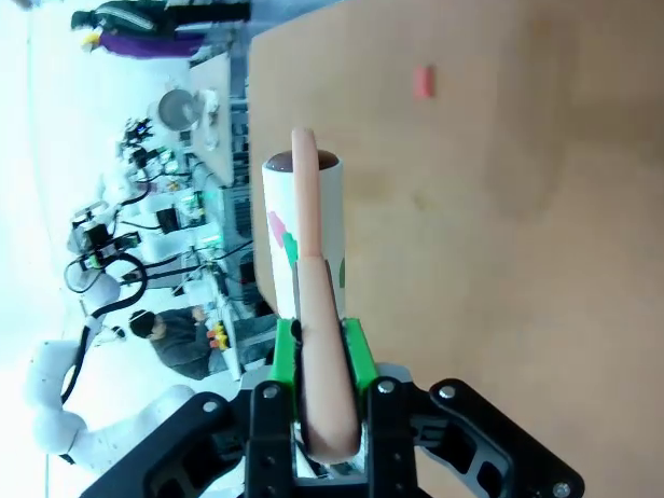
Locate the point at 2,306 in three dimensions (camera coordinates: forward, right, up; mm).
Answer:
(3919, -4452, -769)

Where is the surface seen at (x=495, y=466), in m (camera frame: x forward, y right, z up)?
(0.088, 0.044, -0.059)

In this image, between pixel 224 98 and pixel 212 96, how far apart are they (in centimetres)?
18.3

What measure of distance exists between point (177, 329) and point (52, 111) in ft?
11.130

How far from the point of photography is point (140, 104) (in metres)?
4.400

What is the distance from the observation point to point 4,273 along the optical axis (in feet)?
12.771

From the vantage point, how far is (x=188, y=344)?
289.6 centimetres

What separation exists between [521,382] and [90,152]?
5.248 metres

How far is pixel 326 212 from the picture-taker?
7.59 inches

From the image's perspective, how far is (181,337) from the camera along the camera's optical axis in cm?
288.5

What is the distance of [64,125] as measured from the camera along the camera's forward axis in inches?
154.91

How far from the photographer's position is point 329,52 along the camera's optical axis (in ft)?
1.569

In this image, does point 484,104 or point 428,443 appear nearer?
point 428,443

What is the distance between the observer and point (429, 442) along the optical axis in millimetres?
110

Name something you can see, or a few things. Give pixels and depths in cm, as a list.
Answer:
- lint roller (303, 234): 18.1 cm

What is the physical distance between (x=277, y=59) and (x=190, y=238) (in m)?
1.363

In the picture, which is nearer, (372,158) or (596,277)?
(596,277)
